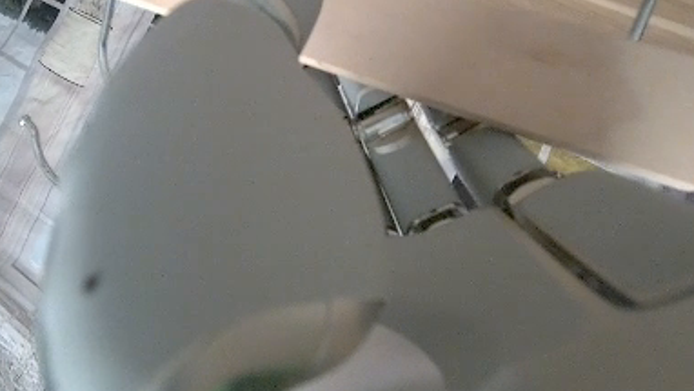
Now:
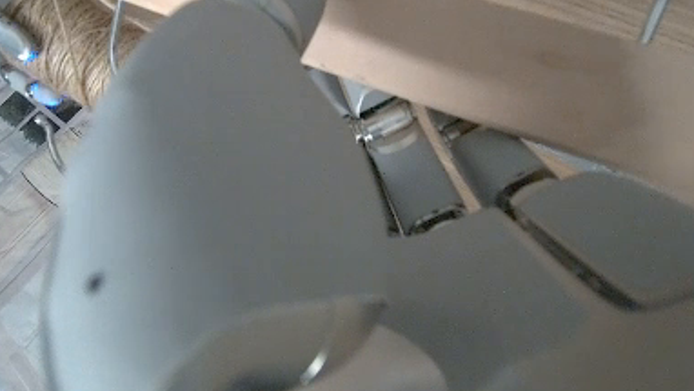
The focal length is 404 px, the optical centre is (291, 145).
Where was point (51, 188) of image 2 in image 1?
[72, 70]
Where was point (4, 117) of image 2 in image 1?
[3, 12]
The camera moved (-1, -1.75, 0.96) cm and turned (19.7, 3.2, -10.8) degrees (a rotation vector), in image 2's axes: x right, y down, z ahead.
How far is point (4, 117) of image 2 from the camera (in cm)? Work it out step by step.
Same point in image 1: (3, 12)
Lens distortion: small, but non-square pixels can throw off triangulation
Depth ≈ 79.4 cm
